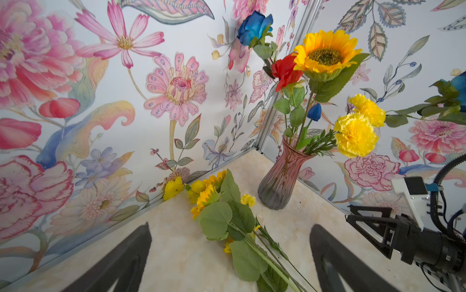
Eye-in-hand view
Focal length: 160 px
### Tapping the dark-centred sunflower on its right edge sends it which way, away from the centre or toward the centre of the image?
toward the centre

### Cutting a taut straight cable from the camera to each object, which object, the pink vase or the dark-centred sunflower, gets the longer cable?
the pink vase

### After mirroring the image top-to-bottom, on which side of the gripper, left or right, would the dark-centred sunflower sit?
right

